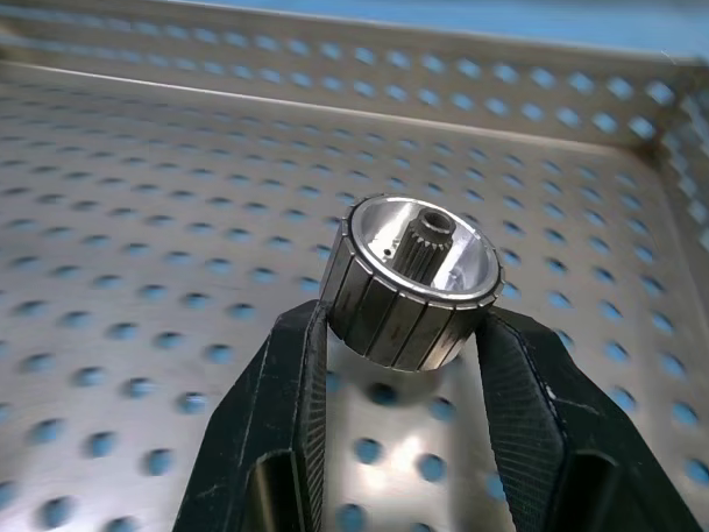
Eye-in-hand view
**Question:** Camera-to-point at 155,192 range?
A: 0.65 m
B: 0.16 m
C: 0.33 m
D: 1.30 m
**Answer:** B

**Question:** Camera-to-point at 318,99 range?
A: 0.38 m
B: 0.21 m
**Answer:** B

**Question:** Camera-to-point at 320,19 range?
A: 0.38 m
B: 0.76 m
C: 0.19 m
**Answer:** C

